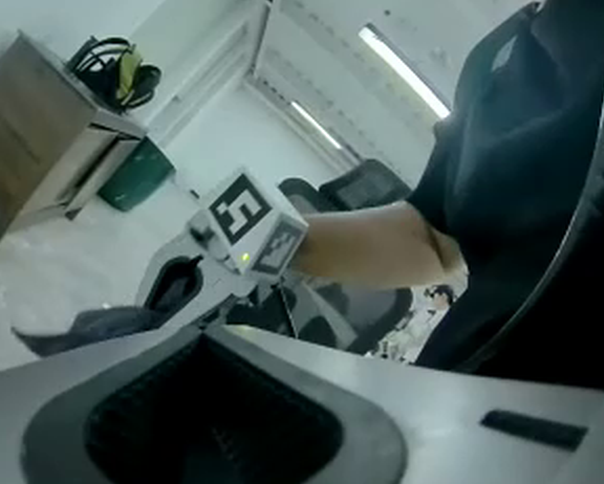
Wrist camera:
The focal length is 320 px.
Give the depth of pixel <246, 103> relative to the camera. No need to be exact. 518 centimeters
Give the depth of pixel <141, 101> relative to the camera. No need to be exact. 119 centimeters
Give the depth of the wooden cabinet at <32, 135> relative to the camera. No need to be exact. 81 centimeters
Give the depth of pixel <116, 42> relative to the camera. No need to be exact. 104 centimeters
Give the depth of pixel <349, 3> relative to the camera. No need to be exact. 267 centimeters
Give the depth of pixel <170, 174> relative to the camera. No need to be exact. 246 centimeters
